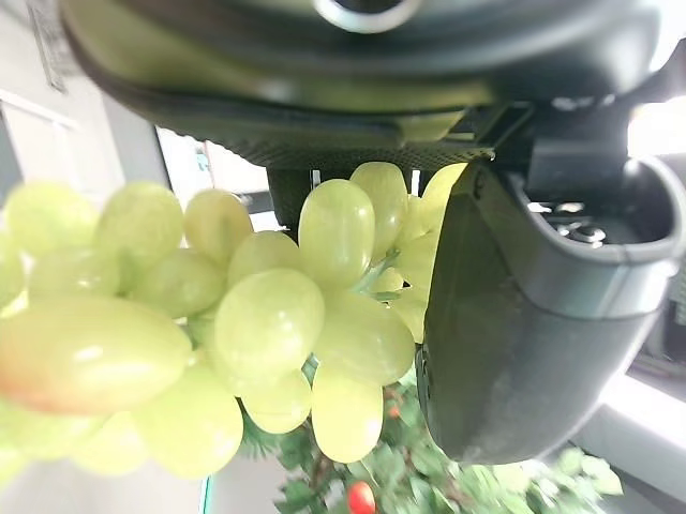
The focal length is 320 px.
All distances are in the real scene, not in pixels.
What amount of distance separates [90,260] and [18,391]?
0.033 meters

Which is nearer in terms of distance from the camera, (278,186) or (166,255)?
(166,255)

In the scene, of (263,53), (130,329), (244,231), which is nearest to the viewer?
(263,53)

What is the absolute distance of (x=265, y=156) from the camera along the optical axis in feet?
0.274

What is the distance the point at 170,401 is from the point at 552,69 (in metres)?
0.098

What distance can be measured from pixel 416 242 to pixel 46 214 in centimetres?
9.7

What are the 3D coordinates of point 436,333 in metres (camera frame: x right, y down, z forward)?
(0.017, 0.014, 0.071)

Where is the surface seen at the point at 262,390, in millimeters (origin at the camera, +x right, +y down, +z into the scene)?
(-23, 29, 76)

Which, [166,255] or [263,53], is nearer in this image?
[263,53]

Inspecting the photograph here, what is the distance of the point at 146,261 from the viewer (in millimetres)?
79

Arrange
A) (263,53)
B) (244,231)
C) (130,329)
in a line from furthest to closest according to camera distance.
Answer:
1. (244,231)
2. (130,329)
3. (263,53)

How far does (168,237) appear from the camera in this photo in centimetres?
8.1

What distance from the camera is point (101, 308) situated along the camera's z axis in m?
0.064

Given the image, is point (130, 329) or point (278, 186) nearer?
point (130, 329)

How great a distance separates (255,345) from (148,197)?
1.86 inches

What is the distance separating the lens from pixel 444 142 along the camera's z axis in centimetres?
6.7

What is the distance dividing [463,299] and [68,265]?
89 millimetres

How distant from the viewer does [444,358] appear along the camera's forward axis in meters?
0.070

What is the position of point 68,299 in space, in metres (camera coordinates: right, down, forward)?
(-0.057, 0.006, 0.063)

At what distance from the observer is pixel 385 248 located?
9.7 cm

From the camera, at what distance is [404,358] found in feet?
0.262

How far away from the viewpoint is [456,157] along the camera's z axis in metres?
0.084

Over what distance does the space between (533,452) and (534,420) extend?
0.013 m
